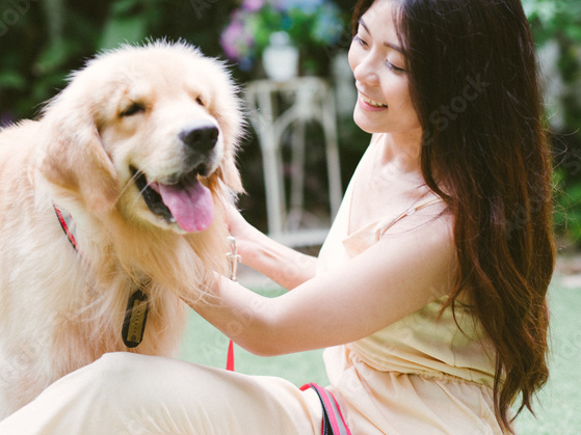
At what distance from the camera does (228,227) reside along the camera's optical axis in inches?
69.0

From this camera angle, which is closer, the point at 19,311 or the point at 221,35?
the point at 19,311

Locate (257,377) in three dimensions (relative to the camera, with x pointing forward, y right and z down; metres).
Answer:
(1.61, -0.07, 0.35)

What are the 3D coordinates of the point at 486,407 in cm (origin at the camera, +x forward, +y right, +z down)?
(150, 40, 39)

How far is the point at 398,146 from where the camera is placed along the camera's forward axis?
1618 mm

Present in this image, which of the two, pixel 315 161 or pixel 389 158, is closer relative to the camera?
pixel 389 158

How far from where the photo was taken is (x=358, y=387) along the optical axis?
63.3 inches

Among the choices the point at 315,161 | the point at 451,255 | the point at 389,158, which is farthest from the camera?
the point at 315,161

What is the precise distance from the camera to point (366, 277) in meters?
1.39

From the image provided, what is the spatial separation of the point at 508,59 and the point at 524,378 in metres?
0.64

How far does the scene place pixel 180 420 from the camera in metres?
1.47

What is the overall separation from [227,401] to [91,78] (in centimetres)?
72

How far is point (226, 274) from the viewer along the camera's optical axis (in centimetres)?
170

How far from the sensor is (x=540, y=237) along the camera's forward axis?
4.97ft

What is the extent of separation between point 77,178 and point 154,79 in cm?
26

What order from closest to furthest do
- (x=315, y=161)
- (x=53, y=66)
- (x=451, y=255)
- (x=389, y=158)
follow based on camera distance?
(x=451, y=255) → (x=389, y=158) → (x=53, y=66) → (x=315, y=161)

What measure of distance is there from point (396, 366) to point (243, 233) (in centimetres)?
52

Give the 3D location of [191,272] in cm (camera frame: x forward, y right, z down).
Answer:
(156, -21, 12)

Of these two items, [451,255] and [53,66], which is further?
[53,66]

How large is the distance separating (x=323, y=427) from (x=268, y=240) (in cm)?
48

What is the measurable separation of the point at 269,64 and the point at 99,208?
12.3 feet

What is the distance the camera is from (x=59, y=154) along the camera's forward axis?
1462mm

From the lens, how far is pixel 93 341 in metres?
1.61
